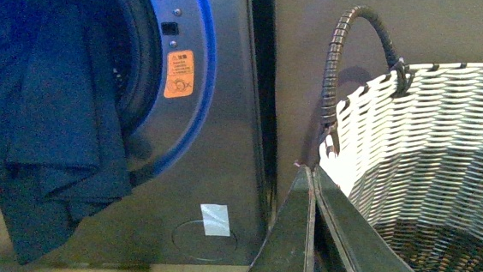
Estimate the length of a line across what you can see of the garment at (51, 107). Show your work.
Actual size ≈ 28.2 cm
Edge pixels: (39, 30), (71, 233)
Size in pixels = √((71 − 39)² + (233 − 30)²) = 206 px
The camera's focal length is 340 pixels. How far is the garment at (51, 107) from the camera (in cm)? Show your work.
Distance from the camera = focal length × actual size ÷ size in pixels = 340 × 28.2 ÷ 206 = 46.5 cm
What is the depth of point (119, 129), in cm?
46.0
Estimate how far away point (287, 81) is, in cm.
44.7
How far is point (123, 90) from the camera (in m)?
0.455
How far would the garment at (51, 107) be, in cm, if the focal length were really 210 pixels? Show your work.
Distance from the camera = focal length × actual size ÷ size in pixels = 210 × 28.2 ÷ 206 = 28.7 cm
